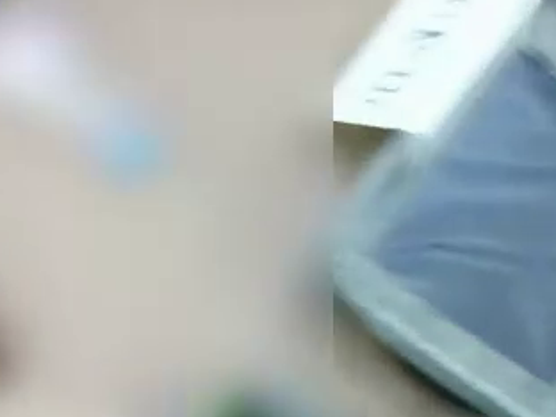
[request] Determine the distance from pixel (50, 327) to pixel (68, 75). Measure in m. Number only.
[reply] 0.18
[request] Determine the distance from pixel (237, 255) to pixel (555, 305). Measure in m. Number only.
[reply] 0.22
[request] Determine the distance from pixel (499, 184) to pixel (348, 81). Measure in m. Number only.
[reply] 0.13
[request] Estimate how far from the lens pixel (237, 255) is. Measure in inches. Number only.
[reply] 17
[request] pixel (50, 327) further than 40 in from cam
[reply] nope
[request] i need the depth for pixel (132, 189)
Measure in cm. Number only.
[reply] 43
